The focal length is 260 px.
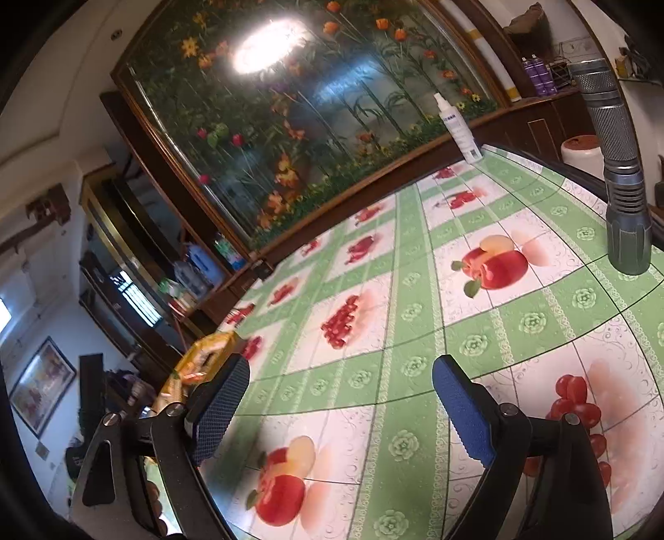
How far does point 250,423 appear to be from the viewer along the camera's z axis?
0.841 feet

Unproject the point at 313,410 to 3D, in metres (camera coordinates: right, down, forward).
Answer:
(-0.024, 0.117, 0.220)

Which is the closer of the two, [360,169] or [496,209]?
[496,209]

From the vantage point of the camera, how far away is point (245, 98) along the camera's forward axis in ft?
3.545

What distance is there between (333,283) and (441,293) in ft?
0.703

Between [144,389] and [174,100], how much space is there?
10.752 feet

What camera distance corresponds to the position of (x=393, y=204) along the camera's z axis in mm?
557

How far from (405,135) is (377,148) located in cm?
16.5

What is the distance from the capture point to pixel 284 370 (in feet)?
1.006

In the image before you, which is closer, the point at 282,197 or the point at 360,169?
the point at 360,169

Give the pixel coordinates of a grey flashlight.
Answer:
(618,165)

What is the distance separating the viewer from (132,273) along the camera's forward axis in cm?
189.2

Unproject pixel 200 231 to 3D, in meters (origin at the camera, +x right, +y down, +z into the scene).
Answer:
(-0.988, -0.390, 1.611)

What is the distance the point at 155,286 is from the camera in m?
1.904

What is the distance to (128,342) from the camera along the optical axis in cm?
336.6

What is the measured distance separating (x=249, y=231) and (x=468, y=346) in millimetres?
1651

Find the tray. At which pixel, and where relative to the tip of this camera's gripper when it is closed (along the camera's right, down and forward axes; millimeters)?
[207,353], offset (-261, 97, 316)

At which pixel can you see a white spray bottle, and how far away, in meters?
(461,128), 0.417 meters

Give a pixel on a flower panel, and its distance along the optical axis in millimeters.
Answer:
(290, 124), 1160 millimeters

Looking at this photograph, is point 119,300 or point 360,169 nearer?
point 360,169

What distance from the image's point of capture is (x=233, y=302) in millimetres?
1664
